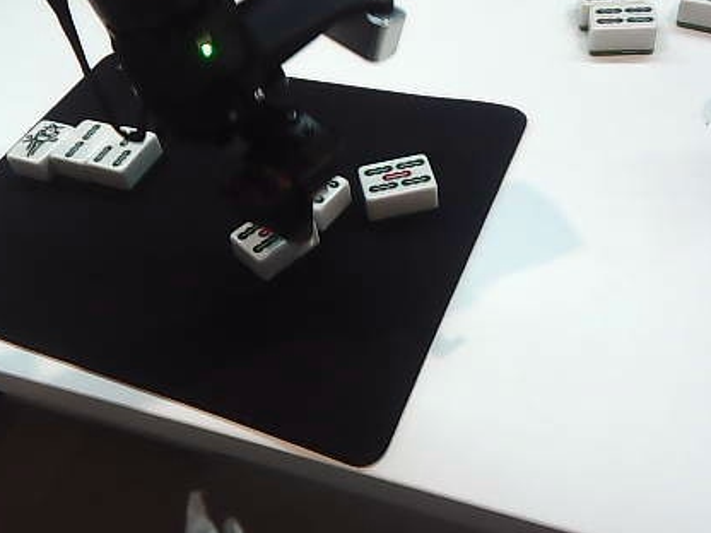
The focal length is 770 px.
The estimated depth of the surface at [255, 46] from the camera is 34.8 cm.
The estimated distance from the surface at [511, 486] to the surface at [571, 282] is 12.8 cm.
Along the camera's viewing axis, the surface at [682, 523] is 35.0 cm out.
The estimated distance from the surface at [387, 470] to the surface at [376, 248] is 14.4 cm.
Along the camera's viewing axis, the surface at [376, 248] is 47.2 cm out.
